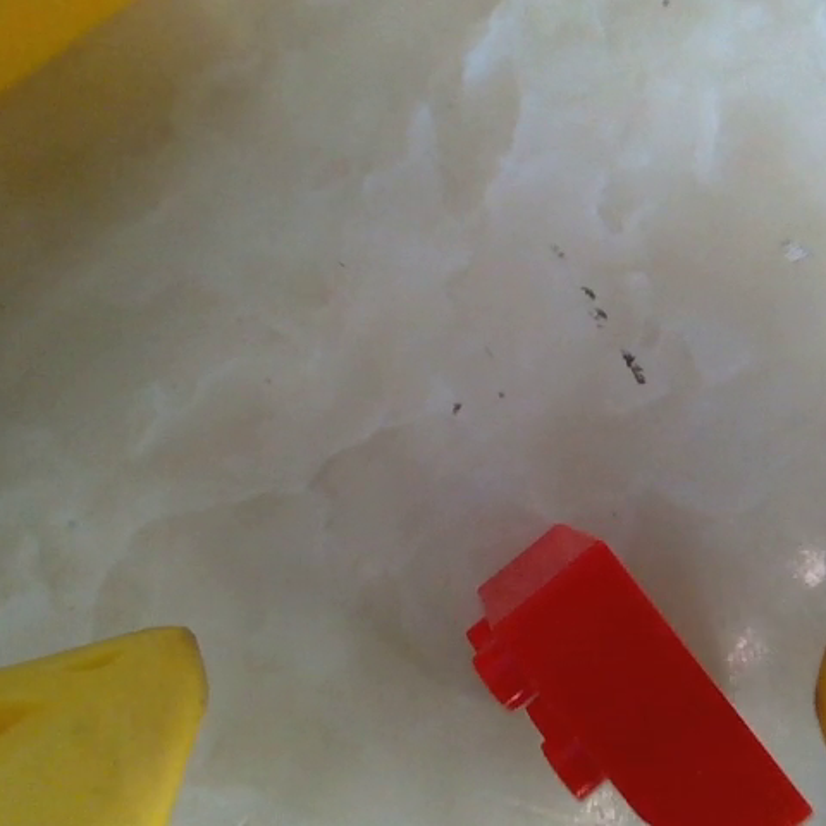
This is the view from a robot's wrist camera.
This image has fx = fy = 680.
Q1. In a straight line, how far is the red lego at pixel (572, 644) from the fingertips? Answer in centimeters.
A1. 1.0

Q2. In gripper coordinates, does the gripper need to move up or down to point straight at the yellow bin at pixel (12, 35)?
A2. up

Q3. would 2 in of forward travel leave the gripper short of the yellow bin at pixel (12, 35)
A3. No

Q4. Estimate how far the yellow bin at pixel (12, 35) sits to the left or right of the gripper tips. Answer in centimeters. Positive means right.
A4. -6.7

